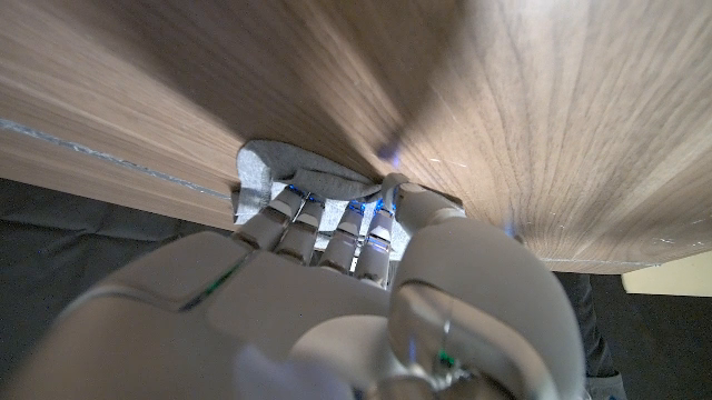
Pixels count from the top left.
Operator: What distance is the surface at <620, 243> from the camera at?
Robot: About 0.298 m.
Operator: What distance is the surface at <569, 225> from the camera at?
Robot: About 0.248 m.
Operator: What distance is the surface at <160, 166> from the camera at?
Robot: About 0.213 m.
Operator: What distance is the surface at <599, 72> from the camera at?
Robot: About 0.084 m.
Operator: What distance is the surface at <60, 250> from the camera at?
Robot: About 0.354 m.
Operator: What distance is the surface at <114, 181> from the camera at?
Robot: About 0.277 m.
